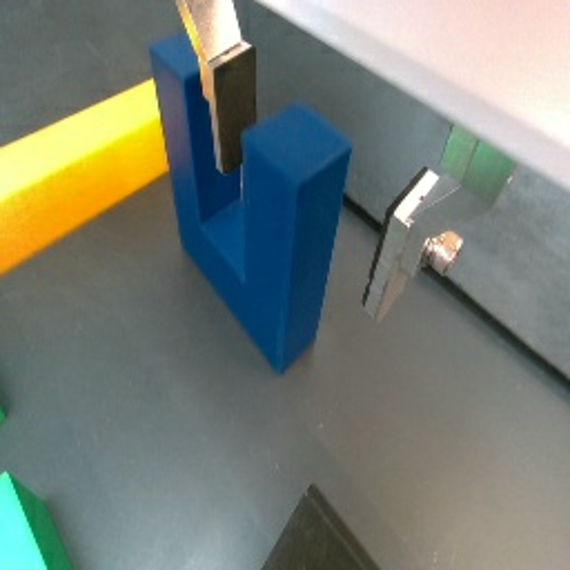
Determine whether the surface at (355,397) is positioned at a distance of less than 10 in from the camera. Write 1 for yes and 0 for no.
1
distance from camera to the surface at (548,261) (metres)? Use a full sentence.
Relative to the camera, the surface at (548,261) sits at a depth of 0.202 m.
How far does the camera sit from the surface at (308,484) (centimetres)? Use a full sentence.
In camera coordinates, the surface at (308,484) has a depth of 16.7 cm.
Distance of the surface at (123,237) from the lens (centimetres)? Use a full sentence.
The camera sees the surface at (123,237) at a depth of 23.8 cm.
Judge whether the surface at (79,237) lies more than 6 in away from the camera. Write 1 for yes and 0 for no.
1
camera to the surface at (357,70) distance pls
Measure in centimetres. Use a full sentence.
The surface at (357,70) has a depth from the camera of 26.2 cm.
